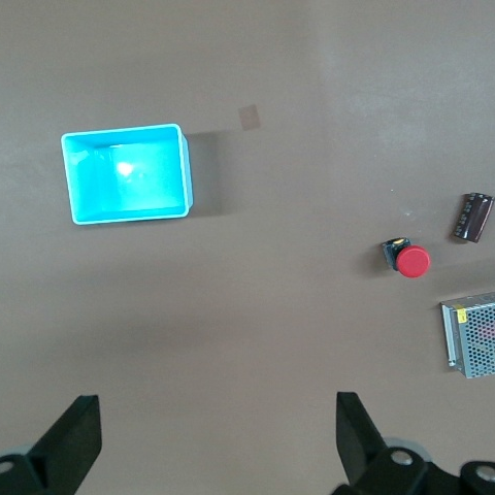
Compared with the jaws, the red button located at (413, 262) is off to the right.
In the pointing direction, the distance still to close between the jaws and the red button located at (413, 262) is 309 millimeters.
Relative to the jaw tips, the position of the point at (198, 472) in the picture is lower.
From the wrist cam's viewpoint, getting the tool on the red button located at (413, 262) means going up.
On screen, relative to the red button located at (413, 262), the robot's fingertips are lower.
